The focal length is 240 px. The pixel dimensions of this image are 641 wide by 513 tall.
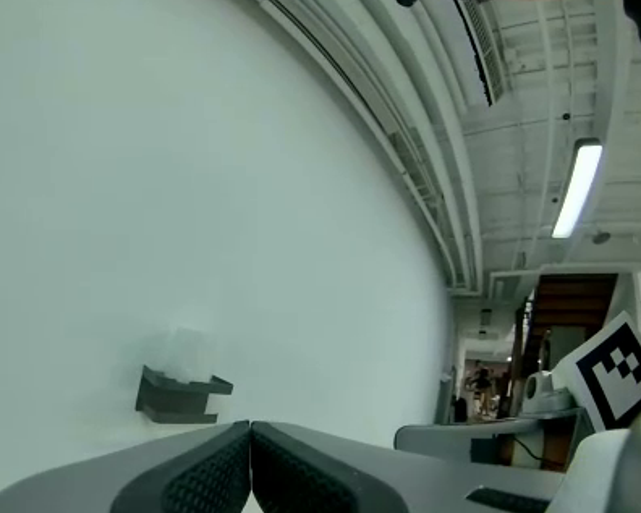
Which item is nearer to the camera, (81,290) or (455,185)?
(81,290)

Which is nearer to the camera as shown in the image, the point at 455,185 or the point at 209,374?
the point at 209,374

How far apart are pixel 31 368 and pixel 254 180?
722 millimetres

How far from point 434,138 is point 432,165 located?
0.25 meters

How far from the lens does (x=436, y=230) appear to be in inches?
96.95

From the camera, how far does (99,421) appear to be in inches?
10.05

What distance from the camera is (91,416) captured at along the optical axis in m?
0.25

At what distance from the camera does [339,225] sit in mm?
1110

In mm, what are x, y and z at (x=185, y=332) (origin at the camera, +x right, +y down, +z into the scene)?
(-287, 159, 451)

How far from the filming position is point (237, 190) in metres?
0.66

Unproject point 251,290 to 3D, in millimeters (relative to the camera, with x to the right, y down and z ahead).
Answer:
(-183, 89, 636)

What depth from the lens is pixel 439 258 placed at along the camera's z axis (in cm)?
325.8

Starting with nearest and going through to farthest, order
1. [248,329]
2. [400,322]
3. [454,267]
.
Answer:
[248,329] → [400,322] → [454,267]

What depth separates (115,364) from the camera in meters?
0.31

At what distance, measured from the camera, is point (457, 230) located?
246.8cm

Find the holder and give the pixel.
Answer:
[177, 394]

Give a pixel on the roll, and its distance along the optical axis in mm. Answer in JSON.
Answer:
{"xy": [180, 350], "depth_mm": 432}

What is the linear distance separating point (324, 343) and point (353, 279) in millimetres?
368

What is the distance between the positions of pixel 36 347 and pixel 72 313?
0.09 metres
